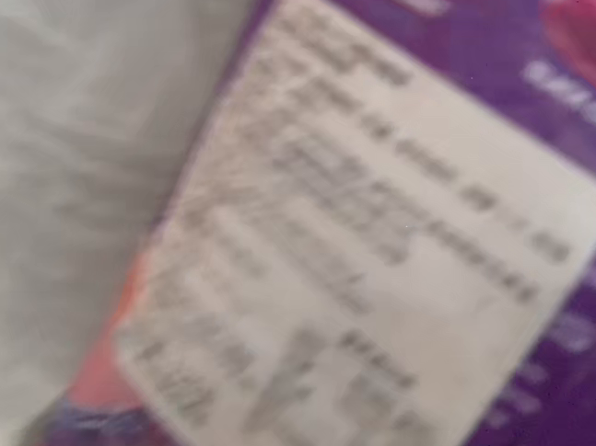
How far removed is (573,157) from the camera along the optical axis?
0.067m

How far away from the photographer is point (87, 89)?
113 millimetres

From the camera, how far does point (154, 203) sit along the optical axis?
0.384 ft

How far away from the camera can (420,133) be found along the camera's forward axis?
0.070 metres

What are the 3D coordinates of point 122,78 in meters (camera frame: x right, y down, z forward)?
(-0.031, -0.025, 0.112)

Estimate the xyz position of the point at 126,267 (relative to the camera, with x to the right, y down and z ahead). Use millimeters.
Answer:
(-31, 7, 119)

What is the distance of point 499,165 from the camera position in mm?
68

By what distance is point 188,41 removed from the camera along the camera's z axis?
11.1 centimetres

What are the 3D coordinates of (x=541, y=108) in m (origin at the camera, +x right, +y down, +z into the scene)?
(0.027, -0.012, 0.067)

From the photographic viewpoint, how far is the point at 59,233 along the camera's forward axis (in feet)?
0.388

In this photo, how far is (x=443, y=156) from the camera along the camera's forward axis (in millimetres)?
70

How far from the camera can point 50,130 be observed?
115 mm
